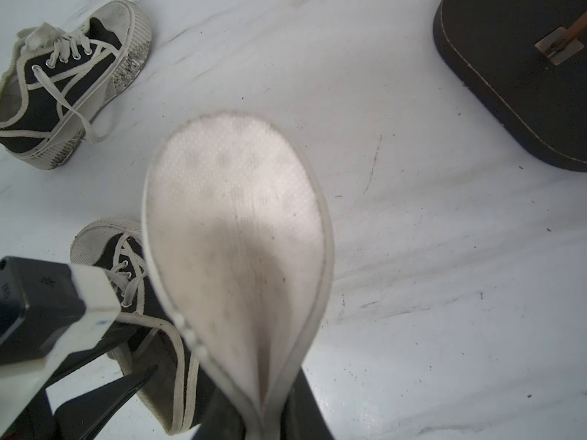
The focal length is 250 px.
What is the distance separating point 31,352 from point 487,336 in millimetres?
318

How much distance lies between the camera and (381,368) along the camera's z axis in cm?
24.3

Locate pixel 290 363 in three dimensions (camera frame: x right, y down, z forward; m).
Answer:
(-0.001, 0.037, 0.068)

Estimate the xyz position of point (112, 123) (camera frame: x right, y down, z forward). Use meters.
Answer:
(-0.252, -0.125, 0.314)

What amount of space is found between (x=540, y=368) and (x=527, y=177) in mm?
152

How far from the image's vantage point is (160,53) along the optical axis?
0.32m

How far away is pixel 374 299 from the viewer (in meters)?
0.25

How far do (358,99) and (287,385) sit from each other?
0.28m

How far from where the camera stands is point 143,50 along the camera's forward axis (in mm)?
300

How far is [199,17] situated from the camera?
31.6 centimetres

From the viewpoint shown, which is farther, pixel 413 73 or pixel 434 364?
pixel 413 73

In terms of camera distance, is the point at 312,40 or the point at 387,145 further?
the point at 312,40

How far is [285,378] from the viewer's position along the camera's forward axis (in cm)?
6.7

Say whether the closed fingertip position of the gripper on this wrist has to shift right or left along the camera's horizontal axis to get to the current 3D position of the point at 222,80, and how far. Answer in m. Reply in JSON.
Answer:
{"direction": "left", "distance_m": 0.080}

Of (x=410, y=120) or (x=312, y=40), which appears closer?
(x=410, y=120)

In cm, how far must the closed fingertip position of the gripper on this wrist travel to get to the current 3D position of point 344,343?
17.6

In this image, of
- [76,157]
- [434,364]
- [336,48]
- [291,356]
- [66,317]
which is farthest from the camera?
[76,157]

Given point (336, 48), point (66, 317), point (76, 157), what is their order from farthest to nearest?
point (76, 157)
point (336, 48)
point (66, 317)

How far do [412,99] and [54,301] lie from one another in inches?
12.70

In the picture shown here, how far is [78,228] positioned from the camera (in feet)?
0.98

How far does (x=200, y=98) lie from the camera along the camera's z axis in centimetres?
30.2

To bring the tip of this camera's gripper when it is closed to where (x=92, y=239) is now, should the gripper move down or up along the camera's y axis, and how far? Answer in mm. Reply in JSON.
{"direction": "up", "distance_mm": 30}

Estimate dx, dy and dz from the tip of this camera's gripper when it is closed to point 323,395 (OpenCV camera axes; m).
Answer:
(0.039, 0.108, 0.150)

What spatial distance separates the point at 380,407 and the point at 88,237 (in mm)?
339

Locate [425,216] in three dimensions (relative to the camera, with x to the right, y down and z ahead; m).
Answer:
(0.125, -0.003, 0.257)

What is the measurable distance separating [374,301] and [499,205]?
140 millimetres

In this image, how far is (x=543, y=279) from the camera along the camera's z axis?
24.0cm
